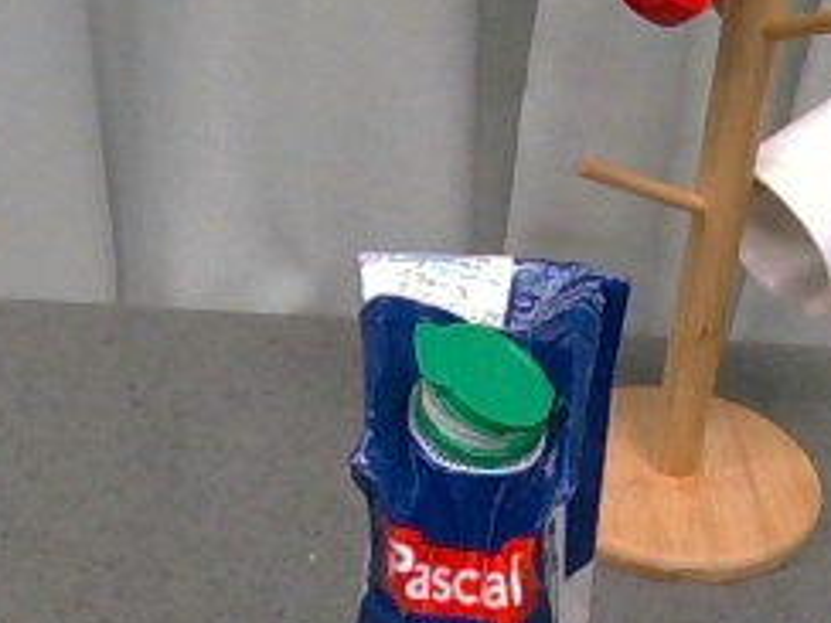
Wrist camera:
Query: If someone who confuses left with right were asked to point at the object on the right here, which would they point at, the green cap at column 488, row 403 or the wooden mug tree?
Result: The green cap
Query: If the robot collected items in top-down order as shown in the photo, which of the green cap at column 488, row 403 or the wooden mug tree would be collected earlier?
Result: The green cap
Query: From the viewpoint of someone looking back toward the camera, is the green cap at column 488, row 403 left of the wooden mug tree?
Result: No
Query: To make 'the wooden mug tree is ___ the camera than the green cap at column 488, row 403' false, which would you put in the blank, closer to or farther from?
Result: Closer to
